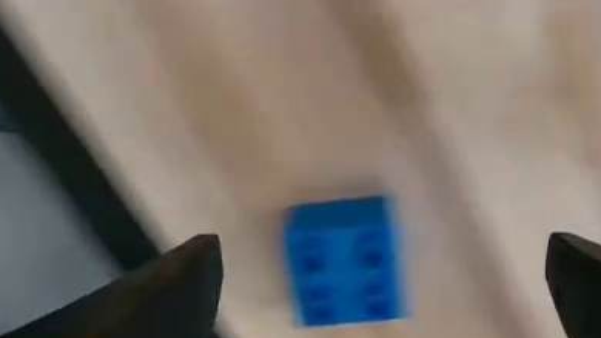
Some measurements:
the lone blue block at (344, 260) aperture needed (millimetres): 33
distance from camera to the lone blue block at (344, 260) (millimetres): 143
